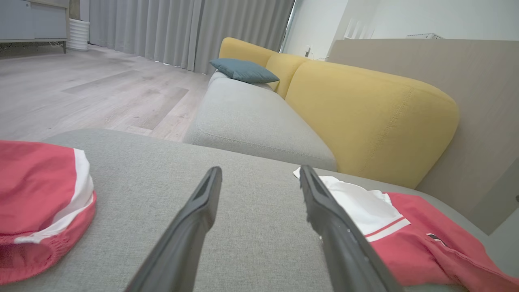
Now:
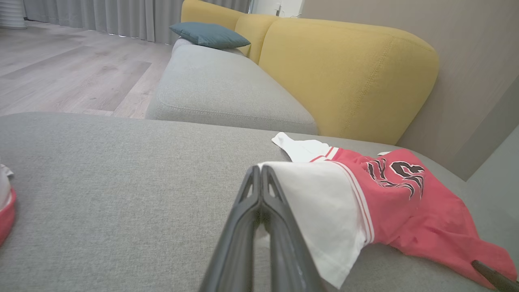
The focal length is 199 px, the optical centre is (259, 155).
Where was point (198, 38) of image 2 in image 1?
[233, 73]
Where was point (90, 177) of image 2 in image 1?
[148, 188]
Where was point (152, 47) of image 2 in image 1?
[191, 75]
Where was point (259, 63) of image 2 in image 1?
[286, 99]
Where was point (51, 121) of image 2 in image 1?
[117, 139]
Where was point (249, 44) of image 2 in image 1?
[278, 80]
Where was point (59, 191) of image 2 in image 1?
[126, 196]
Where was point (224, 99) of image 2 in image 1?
[253, 131]
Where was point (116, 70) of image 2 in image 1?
[158, 93]
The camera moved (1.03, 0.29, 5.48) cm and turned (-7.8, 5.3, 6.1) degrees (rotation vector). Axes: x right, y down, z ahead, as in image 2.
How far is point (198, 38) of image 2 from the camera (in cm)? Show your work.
Match in image 1: (233, 73)
Lens distortion: small
Without the rotation = (233, 73) rotated by (7.8, -5.3, -6.1) degrees = (201, 42)
Parallax in y = 42 − 38 = 4 px, too small to triangulate
Estimated depth ≈ 138.6 cm
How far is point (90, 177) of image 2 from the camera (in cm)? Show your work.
Match in image 1: (148, 188)
Lens distortion: too large to triangulate
Estimated depth ≈ 21.9 cm
